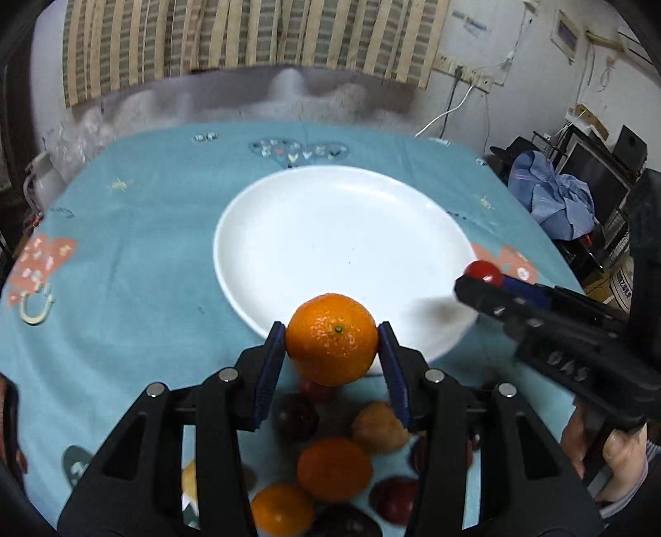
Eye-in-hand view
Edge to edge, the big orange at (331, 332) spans 4.2 centimetres.
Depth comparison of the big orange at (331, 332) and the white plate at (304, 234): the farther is the white plate.
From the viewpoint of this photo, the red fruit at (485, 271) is 15.4 centimetres away.
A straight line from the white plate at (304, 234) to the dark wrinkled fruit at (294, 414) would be 17.8 centimetres long.
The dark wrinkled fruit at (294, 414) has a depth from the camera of 13.0 centimetres.
